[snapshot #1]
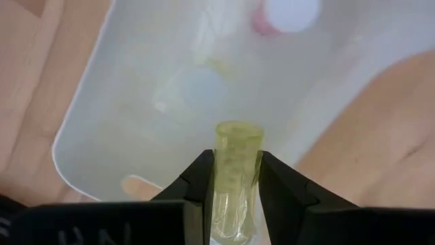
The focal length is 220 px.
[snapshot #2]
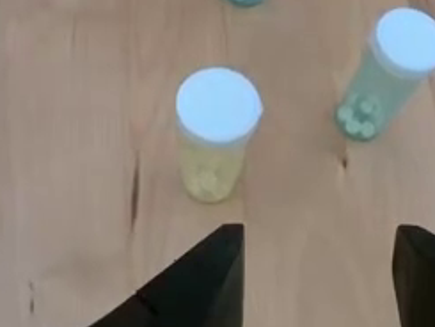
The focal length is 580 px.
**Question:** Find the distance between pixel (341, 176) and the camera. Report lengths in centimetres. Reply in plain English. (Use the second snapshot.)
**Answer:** Measured from the camera, pixel (341, 176) is 25.1 cm away.

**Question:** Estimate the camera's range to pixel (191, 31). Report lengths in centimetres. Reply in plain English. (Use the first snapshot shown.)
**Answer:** Pixel (191, 31) is at a depth of 16.8 cm.

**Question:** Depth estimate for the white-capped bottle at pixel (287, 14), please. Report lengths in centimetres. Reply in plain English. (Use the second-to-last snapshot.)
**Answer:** In camera coordinates, the white-capped bottle at pixel (287, 14) has a depth of 16.2 cm.

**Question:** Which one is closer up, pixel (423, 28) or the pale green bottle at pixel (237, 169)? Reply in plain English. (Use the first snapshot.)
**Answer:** Of the two, pixel (423, 28) and the pale green bottle at pixel (237, 169), the one nearest the camera is the pale green bottle at pixel (237, 169).

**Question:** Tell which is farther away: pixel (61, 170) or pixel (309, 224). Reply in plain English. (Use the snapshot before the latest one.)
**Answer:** Seen from the camera, of pixel (61, 170) and pixel (309, 224) the further one is pixel (61, 170).

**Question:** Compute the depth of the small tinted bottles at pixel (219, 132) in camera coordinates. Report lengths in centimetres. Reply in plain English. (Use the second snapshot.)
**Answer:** In camera coordinates, the small tinted bottles at pixel (219, 132) has a depth of 18.2 cm.

